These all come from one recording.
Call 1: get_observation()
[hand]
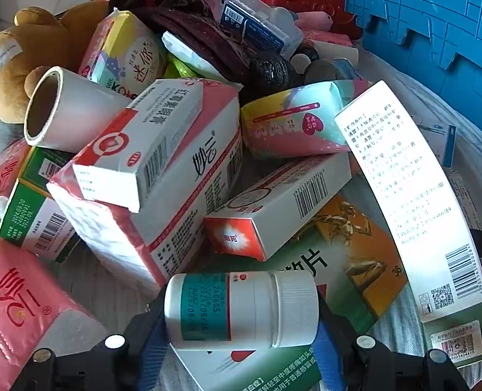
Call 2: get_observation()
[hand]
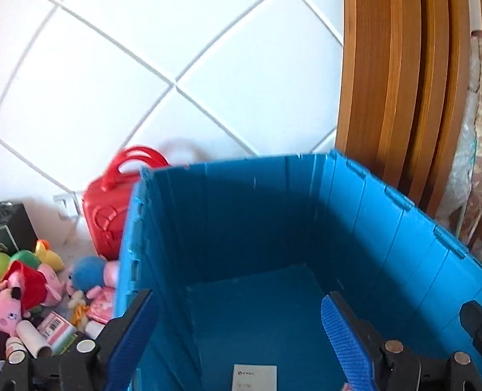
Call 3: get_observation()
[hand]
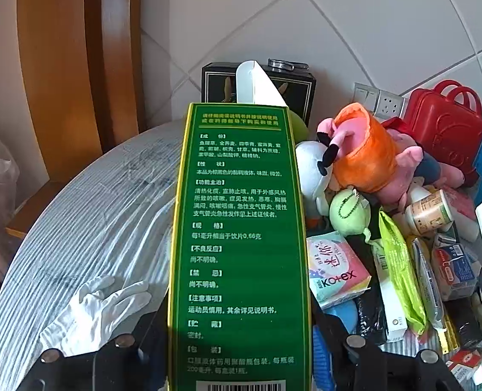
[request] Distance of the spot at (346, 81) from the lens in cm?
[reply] Close to 65.1 centimetres.
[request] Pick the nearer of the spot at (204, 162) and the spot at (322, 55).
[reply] The spot at (204, 162) is nearer.
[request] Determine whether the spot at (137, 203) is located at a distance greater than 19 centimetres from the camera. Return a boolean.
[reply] true
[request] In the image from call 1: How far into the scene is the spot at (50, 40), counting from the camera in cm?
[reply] The camera is 14.3 centimetres from the spot at (50, 40).
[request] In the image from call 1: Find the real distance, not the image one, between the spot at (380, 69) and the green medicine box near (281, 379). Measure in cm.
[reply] Best guess: 51.8 centimetres.
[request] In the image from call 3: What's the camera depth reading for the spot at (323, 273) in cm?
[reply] The camera is 25.2 centimetres from the spot at (323, 273).
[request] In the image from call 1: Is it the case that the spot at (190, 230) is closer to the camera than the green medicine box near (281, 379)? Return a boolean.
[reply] false
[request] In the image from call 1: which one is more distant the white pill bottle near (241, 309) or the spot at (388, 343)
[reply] The more distant is the spot at (388, 343).
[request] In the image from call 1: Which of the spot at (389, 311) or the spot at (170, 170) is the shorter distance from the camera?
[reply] The spot at (170, 170) is the nearer one.
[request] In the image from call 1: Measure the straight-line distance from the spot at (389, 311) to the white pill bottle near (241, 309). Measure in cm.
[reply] Best guess: 10.0 centimetres.
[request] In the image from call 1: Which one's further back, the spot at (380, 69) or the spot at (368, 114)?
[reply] The farther one is the spot at (380, 69).
